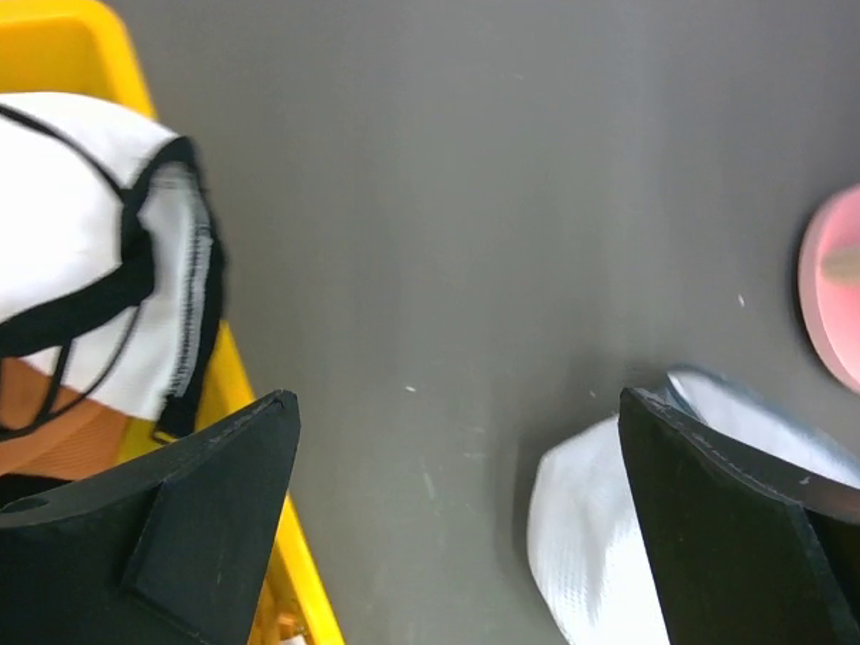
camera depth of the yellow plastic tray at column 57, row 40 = 24.1 centimeters
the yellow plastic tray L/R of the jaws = left
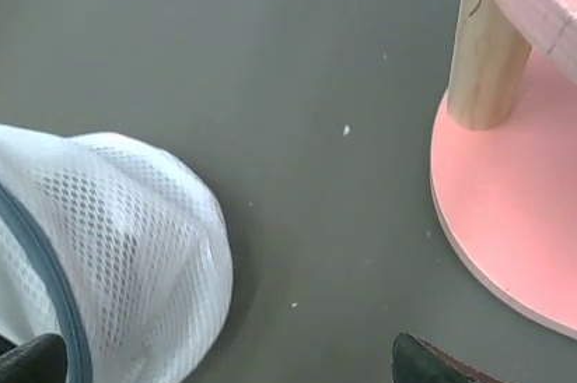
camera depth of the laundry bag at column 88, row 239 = 22.6 centimeters
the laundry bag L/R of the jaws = left
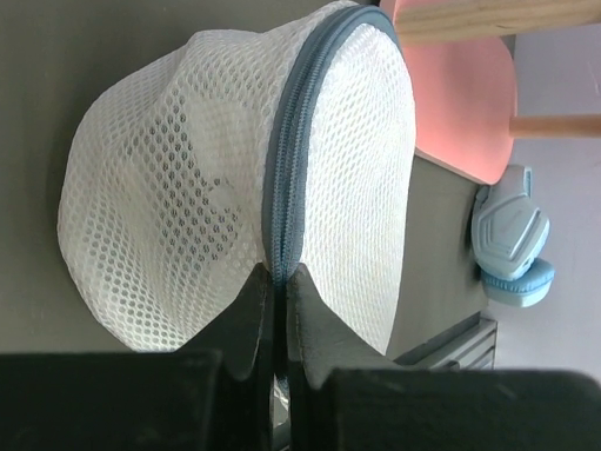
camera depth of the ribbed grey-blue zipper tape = 12.6 centimeters
